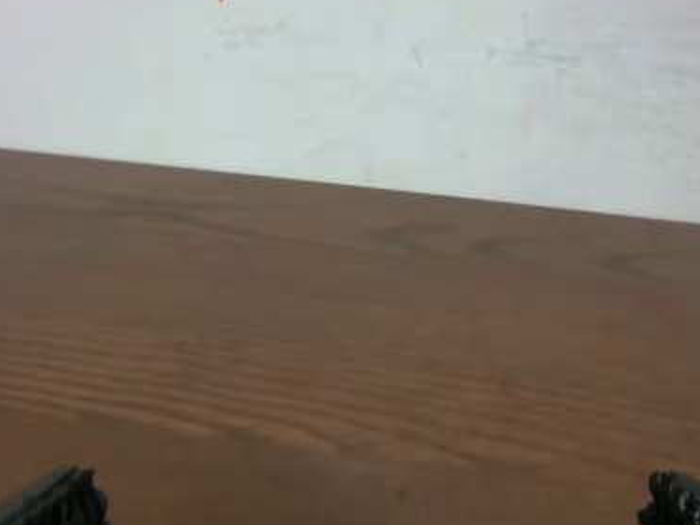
### How far apart are pixel 259,291 and pixel 142,440 in real space, point to point? Give it in inches. A rough figure will do.
The direct distance between pixel 259,291 and pixel 142,440 works out to 6in.

### How far apart are pixel 366,261 and pixel 31,422 in real space, point to point? Give it in inches. A rough figure will do.
The direct distance between pixel 366,261 and pixel 31,422 works out to 10in.

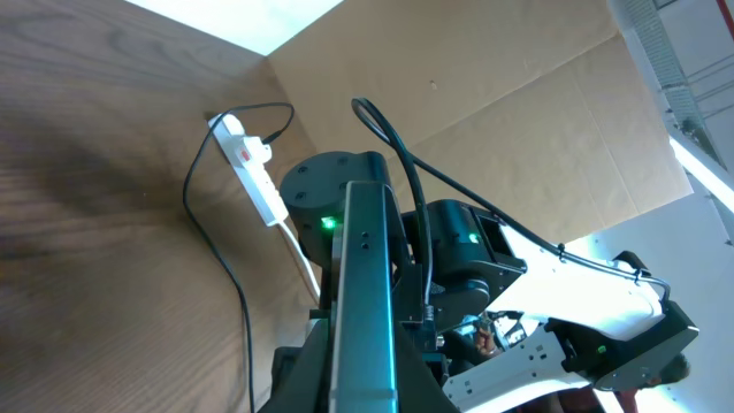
### How far apart are pixel 438,74 and pixel 643,177 in real space, point to point? Give it in inches. A rough figure will do.
The direct distance between pixel 438,74 and pixel 643,177 works out to 21in.

### How far apart are pixel 590,127 and pixel 609,206 in real space, point to point? Give it in inches. A rough figure will do.
The direct distance between pixel 590,127 and pixel 609,206 works out to 8in.

